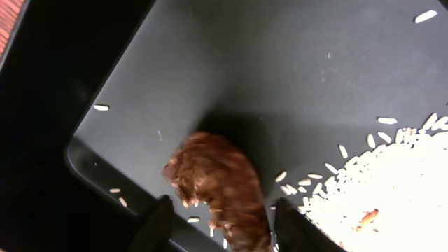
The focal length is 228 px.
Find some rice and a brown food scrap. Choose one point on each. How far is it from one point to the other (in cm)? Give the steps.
Rice: at (399, 174), depth ≈ 10.0 cm
Brown food scrap: at (213, 183), depth ≈ 8.9 cm
Offset across the image ≈ 8.2 cm
Depth offset = 10.0 − 8.9 = 1.1 cm
Distance = √(offset across the image² + depth offset²) = √(8.2² + 1.1²) = 8.3 cm
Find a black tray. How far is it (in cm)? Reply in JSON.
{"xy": [294, 77], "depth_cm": 9.3}
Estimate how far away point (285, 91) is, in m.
0.10
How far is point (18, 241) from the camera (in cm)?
9.6
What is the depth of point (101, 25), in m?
0.08
